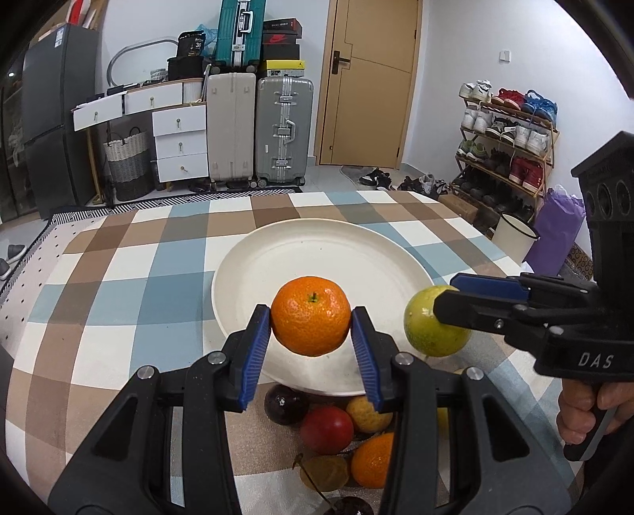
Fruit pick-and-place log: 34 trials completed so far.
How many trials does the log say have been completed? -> 34 trials
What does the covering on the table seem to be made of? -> Fabric or a cloth-like material
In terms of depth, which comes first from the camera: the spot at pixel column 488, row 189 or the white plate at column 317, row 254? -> The white plate at column 317, row 254
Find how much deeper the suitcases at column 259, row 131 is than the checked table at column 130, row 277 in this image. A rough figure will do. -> 121 cm
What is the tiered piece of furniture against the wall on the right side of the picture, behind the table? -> It is a rack filled with shoes.
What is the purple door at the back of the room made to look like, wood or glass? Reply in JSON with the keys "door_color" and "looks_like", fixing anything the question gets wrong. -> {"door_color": "tan, not purple", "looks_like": "wood"}
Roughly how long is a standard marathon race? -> A standard marathon is about 42.2 kilometres long.
